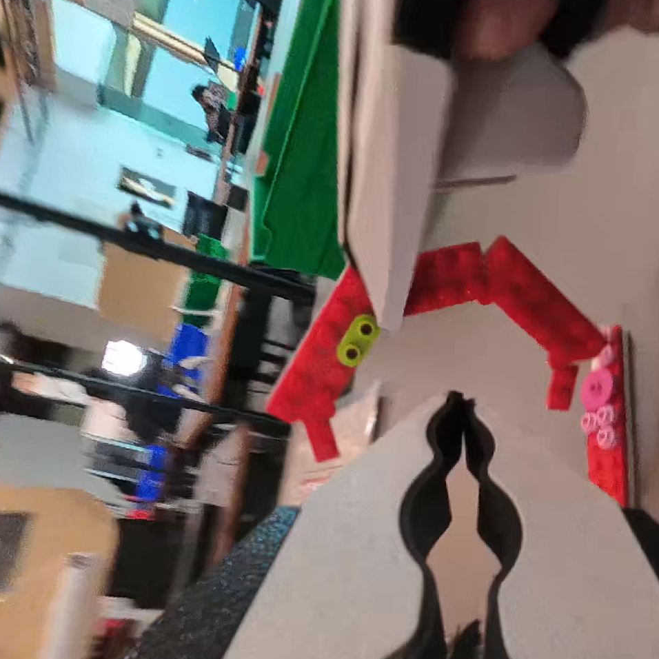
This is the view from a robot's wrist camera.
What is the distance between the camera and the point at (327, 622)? It's roughly 7.0 cm from the lens.
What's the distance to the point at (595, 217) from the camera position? 23.8 cm or so.
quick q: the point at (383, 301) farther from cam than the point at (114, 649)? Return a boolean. False
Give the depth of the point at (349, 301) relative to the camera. The depth is 16.3 cm.
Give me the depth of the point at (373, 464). 10.4 cm from the camera.
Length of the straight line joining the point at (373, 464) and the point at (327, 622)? Roughly 3.7 cm.
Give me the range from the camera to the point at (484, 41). Maybe 13.7 cm.
